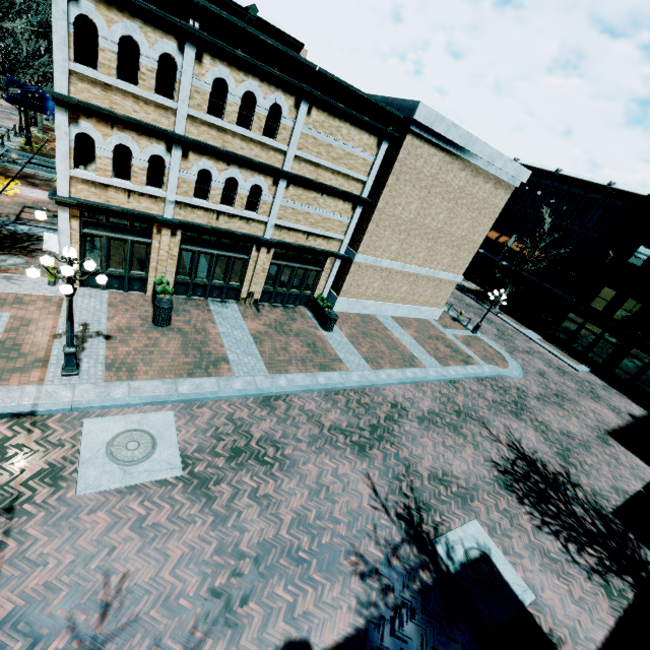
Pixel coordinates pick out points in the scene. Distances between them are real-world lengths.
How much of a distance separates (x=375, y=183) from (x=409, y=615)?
16057 mm

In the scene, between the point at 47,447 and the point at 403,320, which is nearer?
the point at 47,447

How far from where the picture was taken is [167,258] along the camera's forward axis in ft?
42.2

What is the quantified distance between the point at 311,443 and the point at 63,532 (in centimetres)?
598

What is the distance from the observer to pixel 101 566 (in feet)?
19.5

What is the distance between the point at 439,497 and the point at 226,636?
681 cm

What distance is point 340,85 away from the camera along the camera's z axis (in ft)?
39.5

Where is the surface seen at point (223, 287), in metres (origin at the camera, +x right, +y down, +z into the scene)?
(-4.62, -1.69, 14.85)

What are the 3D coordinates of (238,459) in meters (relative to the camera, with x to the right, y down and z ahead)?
(-2.33, 3.60, 8.70)

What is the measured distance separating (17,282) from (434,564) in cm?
1561

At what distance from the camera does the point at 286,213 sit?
45.9ft

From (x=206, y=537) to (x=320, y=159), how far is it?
13095 mm

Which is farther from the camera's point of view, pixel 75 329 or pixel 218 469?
pixel 75 329

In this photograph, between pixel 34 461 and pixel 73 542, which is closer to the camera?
pixel 73 542

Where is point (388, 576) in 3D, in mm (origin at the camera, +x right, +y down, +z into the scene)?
(1476, 5846, 7559)

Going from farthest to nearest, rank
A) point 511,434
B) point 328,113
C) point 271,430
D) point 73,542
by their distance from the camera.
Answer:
point 511,434 → point 328,113 → point 271,430 → point 73,542

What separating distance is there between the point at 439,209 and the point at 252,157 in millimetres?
10578

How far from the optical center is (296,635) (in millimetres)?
6086

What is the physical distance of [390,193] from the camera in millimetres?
15781

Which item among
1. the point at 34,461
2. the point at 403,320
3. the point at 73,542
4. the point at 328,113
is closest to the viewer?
the point at 73,542

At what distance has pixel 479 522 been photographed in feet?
32.1

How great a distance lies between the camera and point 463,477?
11141 millimetres

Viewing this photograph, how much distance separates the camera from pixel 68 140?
376 inches
